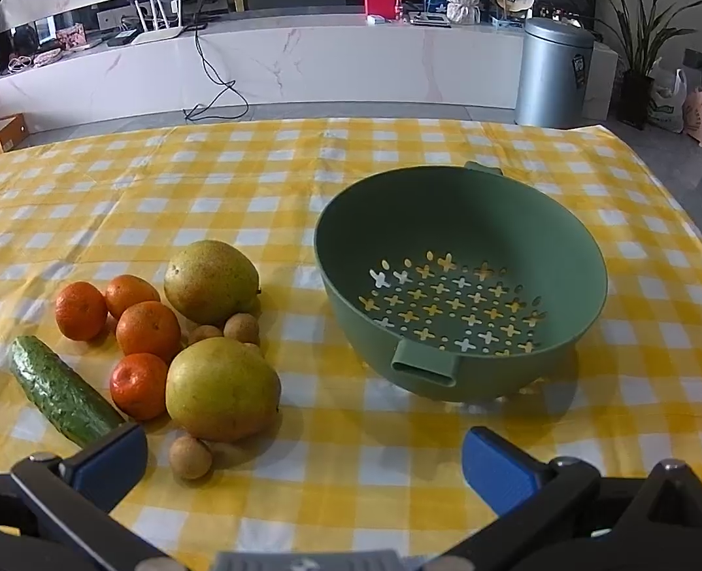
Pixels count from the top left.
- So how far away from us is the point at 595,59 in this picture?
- Maybe 61.8 inches.
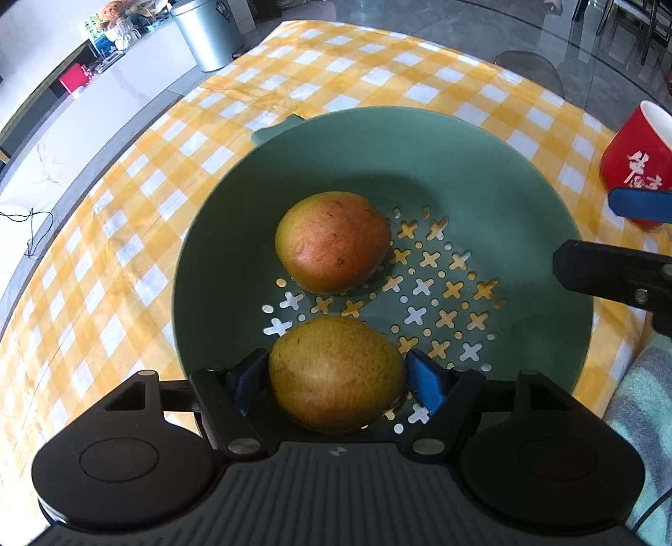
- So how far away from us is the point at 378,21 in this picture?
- Maybe 44.3 inches.
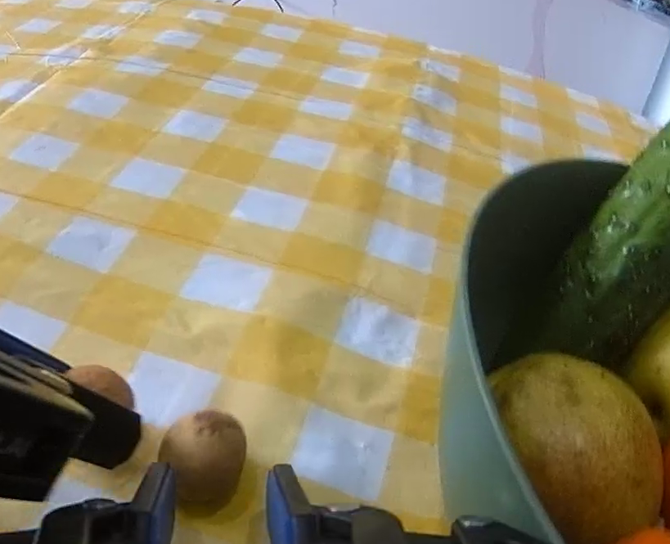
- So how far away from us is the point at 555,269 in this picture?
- Maybe 7.8 inches.
